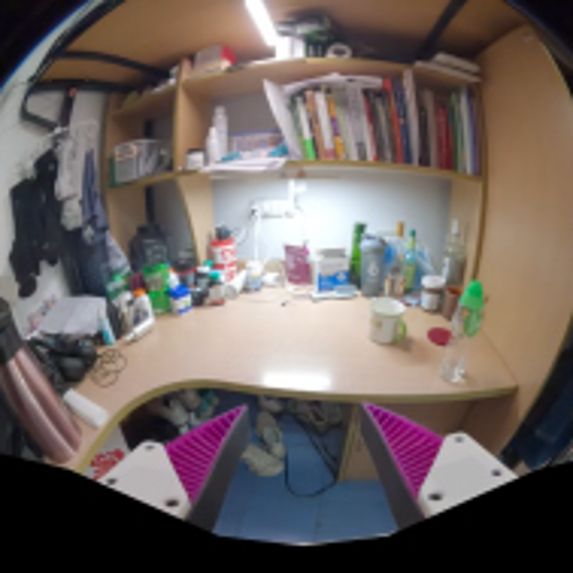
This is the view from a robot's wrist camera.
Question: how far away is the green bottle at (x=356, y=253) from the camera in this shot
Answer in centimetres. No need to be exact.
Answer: 94 centimetres

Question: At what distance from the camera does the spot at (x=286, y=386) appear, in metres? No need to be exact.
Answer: 0.53 metres

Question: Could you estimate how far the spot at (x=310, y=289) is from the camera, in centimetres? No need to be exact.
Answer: 98 centimetres

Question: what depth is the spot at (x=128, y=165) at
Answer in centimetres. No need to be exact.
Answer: 74 centimetres

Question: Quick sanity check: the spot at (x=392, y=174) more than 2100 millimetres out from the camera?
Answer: No

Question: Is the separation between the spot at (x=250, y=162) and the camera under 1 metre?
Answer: Yes

